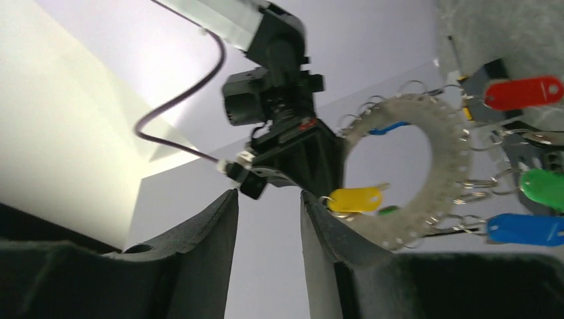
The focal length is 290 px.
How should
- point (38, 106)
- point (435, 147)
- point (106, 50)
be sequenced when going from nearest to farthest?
point (435, 147), point (106, 50), point (38, 106)

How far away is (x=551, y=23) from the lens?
33.2cm

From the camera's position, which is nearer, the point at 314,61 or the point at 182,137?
the point at 314,61

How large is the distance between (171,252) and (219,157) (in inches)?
41.14

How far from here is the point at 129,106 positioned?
0.957 metres

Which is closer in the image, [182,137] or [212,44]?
[212,44]

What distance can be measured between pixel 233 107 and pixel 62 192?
4.457 ft

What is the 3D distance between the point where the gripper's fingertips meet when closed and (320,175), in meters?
0.151

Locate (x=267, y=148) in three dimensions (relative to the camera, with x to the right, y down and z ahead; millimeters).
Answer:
(-17, -15, 339)

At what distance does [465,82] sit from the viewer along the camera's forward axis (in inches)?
23.09

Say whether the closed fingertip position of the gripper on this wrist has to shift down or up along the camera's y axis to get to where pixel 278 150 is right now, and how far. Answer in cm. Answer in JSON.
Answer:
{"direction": "up", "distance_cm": 2.9}

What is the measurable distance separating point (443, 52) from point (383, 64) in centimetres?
17.8

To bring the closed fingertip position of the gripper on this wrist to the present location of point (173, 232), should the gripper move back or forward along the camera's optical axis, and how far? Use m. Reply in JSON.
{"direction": "back", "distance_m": 0.060}

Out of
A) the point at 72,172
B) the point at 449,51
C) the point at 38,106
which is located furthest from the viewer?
the point at 72,172

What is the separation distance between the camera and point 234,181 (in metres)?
0.388

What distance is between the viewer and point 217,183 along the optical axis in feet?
3.369

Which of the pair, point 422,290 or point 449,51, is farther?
point 449,51

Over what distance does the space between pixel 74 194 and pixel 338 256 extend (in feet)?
5.314

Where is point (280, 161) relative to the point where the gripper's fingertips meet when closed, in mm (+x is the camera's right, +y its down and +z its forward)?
(5, -18, 172)

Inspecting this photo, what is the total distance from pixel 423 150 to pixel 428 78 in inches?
9.75

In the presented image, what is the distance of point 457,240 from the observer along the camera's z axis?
24.74 inches

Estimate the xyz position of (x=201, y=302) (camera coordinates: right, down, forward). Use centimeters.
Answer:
(-2.2, 3.9, 7.9)

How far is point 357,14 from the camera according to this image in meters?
0.729

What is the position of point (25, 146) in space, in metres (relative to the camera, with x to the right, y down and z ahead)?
(-0.956, -0.055, 1.062)

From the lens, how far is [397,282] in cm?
3.5

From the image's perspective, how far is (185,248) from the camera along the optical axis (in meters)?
0.075

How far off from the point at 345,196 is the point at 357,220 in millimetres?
27
